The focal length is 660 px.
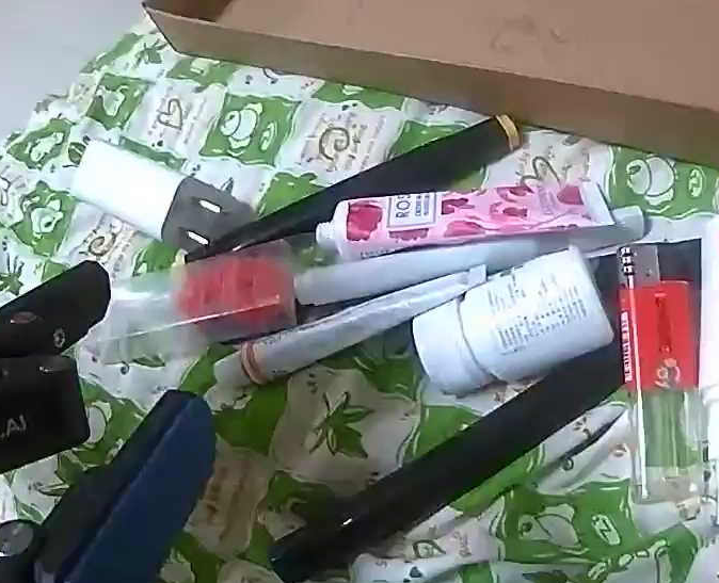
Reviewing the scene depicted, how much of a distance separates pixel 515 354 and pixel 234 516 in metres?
0.109

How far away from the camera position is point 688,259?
189 millimetres

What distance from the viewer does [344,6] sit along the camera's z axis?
31.6 cm

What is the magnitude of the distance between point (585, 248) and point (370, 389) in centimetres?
9.0

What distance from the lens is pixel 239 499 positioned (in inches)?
8.49

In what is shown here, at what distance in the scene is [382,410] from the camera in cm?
21.8

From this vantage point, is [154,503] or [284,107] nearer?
[154,503]

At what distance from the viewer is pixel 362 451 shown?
212 mm

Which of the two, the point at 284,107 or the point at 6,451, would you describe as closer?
the point at 6,451

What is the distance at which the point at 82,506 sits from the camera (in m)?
0.085

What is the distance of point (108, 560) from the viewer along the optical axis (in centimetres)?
8.1

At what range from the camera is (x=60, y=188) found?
0.309 metres

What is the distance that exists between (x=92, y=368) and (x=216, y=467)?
0.072m

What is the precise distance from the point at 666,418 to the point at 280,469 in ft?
0.412

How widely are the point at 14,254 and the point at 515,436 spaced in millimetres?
250

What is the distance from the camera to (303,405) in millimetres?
226

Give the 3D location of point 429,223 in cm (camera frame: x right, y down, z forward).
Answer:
(2.4, -2.3, 22.4)

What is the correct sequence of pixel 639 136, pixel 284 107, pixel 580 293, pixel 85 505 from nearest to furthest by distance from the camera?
pixel 85 505, pixel 580 293, pixel 639 136, pixel 284 107

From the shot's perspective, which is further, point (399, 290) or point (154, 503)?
point (399, 290)

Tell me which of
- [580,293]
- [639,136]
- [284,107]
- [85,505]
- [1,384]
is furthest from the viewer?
[284,107]

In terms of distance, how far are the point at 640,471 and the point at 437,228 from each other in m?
0.105

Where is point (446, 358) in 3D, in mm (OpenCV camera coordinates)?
(26, 21, 201)

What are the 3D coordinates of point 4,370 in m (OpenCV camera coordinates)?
(-0.079, 0.019, 0.129)
